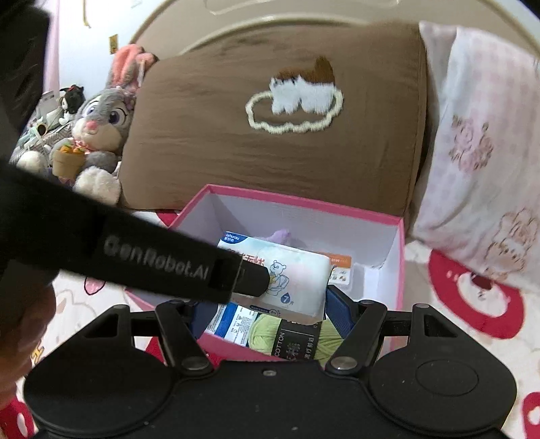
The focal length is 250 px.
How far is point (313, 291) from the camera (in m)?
0.14
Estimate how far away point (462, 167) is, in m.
0.27
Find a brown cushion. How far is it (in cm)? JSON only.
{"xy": [192, 136], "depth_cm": 41.3}
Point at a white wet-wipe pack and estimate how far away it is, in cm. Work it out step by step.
Pixel: (295, 294)
Edges: (263, 312), (280, 244)
Apparent span = √((280 - 263)² + (312 - 244)²) = 70 px
Physical span ≈ 4.2 cm
Depth = focal length · physical span / apparent span = 250 · 4.2 / 70 = 15.0 cm
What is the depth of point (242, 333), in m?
0.29
